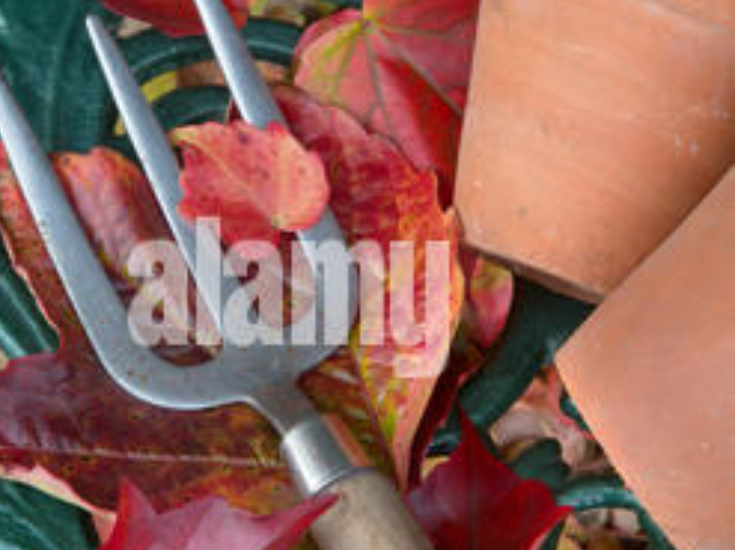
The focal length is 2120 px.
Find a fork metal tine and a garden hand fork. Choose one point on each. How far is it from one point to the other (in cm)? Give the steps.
Fork metal tine: at (162, 173), depth ~ 70.0 cm
Garden hand fork: at (316, 462), depth ~ 64.6 cm
Offset in the image plane ~ 10.5 cm
Depth offset = 70.0 - 64.6 = 5.4 cm
Distance = sqrt(offset in the image plane**2 + depth offset**2) = sqrt(10.5**2 + 5.4**2) = 11.8 cm
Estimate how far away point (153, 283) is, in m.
0.695
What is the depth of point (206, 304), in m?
0.690
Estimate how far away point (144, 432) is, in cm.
67.7
